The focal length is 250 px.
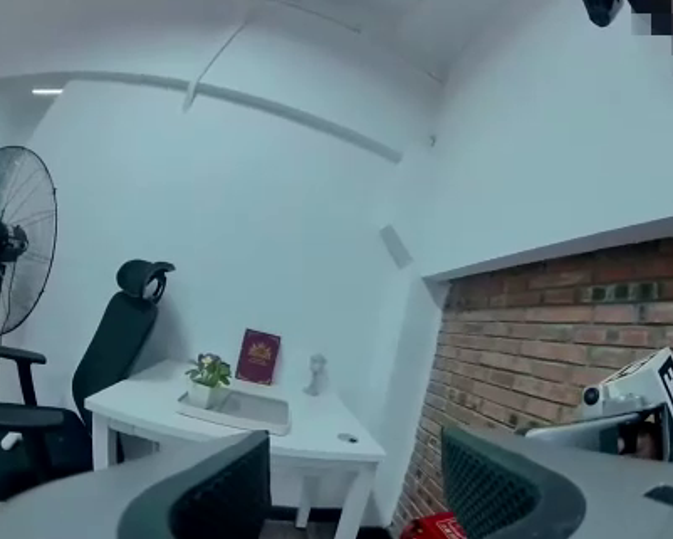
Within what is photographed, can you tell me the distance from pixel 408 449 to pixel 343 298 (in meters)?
0.818

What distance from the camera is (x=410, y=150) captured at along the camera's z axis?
1.364 m

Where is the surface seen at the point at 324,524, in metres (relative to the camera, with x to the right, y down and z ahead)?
(-0.092, 1.318, 0.928)

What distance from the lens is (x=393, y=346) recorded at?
111.0cm

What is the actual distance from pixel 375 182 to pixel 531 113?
832mm

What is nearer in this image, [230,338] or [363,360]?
[230,338]

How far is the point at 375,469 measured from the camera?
57.2 cm

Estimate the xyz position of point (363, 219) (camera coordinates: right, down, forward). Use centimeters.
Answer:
(13.9, -26.8, 133.3)

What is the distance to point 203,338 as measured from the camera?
1026 mm

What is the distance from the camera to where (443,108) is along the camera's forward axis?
60.34 inches

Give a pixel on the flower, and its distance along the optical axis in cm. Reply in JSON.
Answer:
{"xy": [207, 375], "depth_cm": 58.1}

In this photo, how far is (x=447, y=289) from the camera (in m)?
1.190

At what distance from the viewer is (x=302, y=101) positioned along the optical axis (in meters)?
1.316

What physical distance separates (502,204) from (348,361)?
0.952m

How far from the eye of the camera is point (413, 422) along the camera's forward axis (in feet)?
3.385

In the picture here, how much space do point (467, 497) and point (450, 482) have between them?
0.011m

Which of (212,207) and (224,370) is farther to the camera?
(212,207)
